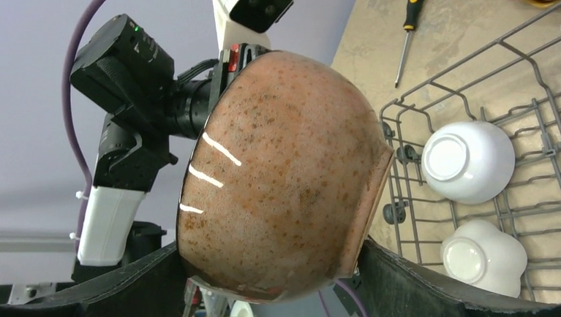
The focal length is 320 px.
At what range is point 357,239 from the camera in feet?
0.399

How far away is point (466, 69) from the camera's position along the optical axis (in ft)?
1.496

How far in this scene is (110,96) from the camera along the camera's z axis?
0.854 feet

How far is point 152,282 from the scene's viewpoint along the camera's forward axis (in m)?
0.095

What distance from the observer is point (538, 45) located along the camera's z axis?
0.381 meters

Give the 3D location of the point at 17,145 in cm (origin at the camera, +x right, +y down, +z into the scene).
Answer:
(-50.6, -2.5, 59.9)

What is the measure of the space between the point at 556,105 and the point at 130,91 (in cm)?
44.2

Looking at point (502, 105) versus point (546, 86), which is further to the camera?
point (502, 105)

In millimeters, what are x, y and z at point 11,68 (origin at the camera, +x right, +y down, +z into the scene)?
(-466, -156, 540)

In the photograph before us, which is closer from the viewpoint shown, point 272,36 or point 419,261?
point 419,261

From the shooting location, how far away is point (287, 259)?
4.47 inches

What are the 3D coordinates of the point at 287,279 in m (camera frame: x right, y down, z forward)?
(0.002, 0.045, 0.117)

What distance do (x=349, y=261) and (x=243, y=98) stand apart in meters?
0.075

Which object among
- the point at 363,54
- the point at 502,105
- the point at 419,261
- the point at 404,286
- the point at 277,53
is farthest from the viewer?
the point at 363,54

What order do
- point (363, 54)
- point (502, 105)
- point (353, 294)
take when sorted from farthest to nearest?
point (363, 54), point (353, 294), point (502, 105)

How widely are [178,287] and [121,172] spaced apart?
225 millimetres

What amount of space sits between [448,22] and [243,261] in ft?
1.735

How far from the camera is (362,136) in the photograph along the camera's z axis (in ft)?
0.402

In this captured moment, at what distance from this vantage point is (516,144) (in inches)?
15.15

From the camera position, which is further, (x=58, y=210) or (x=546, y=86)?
(x=58, y=210)

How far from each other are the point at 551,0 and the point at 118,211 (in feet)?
1.785

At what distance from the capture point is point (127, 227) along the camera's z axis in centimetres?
39.0

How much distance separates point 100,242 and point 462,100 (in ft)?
1.729
